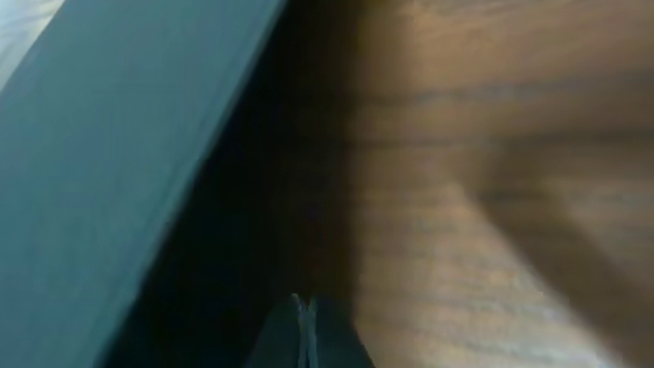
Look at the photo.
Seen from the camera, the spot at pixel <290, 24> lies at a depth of 170 mm.
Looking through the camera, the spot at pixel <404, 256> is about 138 mm away.
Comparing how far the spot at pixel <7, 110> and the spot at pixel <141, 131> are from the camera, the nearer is the spot at pixel <141, 131>.
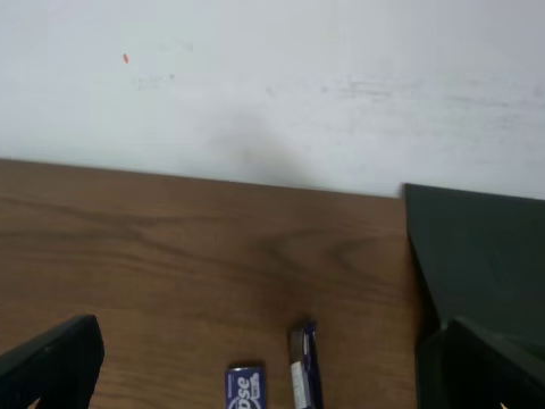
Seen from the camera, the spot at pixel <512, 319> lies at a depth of 350 mm.
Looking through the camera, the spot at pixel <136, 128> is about 528 mm away.
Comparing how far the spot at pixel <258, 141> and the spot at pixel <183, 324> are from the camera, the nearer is the spot at pixel <183, 324>.
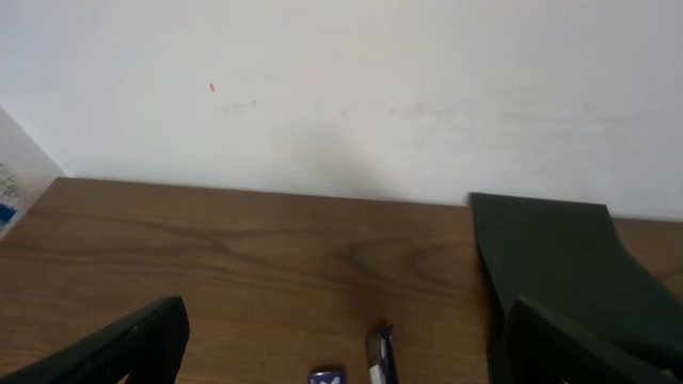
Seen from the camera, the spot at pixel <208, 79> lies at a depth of 455 mm.
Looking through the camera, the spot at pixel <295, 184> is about 582 mm away.
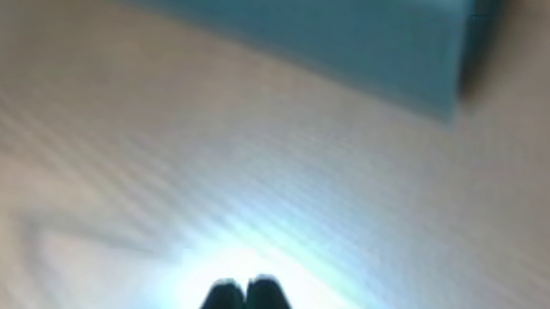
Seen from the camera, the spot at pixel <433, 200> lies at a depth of 272 mm.
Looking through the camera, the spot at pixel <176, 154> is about 316 mm away.
